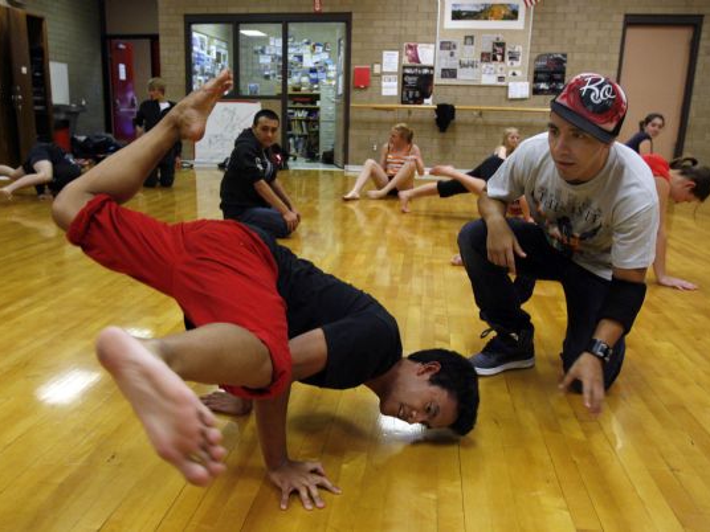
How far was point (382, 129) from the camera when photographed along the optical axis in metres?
8.85

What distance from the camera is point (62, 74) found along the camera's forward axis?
999 centimetres

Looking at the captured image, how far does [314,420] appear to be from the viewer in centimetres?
174

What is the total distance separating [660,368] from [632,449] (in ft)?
2.19

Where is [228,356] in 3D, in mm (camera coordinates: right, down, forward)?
(-218, 156, 1029)

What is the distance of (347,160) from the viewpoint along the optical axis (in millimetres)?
8999

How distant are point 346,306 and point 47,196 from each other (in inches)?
208

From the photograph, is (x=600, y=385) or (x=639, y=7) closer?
(x=600, y=385)

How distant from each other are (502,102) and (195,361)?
829 centimetres

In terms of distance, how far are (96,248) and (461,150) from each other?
310 inches

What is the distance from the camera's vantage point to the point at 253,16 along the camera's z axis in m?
8.83

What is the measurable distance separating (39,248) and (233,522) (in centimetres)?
305

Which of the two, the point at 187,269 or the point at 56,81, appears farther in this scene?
the point at 56,81

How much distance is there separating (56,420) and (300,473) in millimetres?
742

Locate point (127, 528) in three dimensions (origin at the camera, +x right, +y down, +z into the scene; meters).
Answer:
(-0.47, 0.54, 1.22)

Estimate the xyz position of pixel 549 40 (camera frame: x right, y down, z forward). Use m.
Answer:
(2.68, -3.13, 8.30)

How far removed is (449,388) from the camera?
1483mm

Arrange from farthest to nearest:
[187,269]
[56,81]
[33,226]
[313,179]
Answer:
1. [56,81]
2. [313,179]
3. [33,226]
4. [187,269]

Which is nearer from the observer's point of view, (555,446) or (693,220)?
(555,446)

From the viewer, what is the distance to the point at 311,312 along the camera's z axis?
1513mm

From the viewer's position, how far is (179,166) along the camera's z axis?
9.03 meters

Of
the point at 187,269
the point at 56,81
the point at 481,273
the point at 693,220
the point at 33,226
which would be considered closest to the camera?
the point at 187,269

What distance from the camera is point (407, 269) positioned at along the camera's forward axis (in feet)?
11.4
